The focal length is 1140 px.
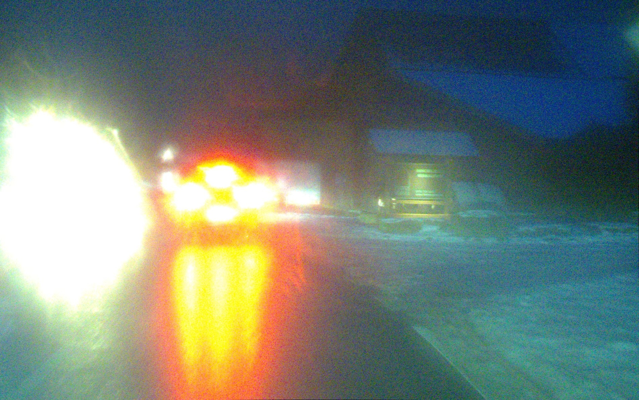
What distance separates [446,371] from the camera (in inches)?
350

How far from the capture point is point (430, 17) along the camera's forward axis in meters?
50.3

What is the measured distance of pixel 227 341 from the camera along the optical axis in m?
10.6

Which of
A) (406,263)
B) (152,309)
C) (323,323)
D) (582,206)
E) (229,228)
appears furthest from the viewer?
(582,206)

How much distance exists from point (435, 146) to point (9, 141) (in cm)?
5377

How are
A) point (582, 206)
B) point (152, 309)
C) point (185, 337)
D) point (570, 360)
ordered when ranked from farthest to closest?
point (582, 206)
point (152, 309)
point (185, 337)
point (570, 360)

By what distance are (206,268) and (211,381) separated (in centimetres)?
1720

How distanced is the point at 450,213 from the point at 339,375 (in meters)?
23.9

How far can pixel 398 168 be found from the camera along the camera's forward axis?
105 feet

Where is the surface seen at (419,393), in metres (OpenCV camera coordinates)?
(0.72, 1.39, 8.08)

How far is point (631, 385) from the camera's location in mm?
7608

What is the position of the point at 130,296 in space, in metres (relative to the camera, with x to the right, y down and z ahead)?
(-2.37, 1.27, 14.48)

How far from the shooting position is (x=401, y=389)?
26.6 ft

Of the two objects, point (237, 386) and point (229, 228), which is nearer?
point (237, 386)

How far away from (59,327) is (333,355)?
130 inches

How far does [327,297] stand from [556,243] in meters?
12.4

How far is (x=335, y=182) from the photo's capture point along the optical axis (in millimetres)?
55904

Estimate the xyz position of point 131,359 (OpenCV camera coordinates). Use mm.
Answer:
(-1539, 1341, 9423)

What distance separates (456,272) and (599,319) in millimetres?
6185

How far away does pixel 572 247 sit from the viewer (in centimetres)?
2376

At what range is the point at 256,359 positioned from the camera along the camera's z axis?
932cm

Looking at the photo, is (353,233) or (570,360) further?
(353,233)

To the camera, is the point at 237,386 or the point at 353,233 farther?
the point at 353,233
